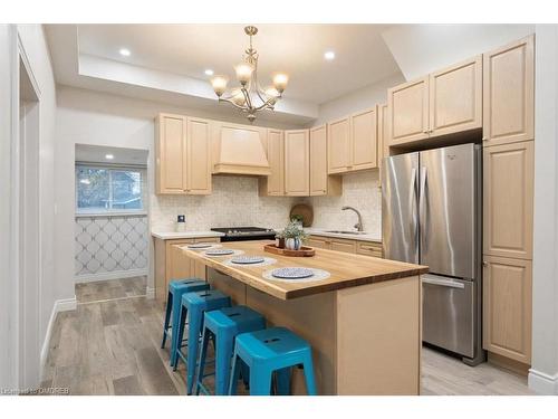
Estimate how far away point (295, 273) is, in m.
1.737
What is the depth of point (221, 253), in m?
2.453
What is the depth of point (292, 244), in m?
2.424
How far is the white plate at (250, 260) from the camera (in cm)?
212.3
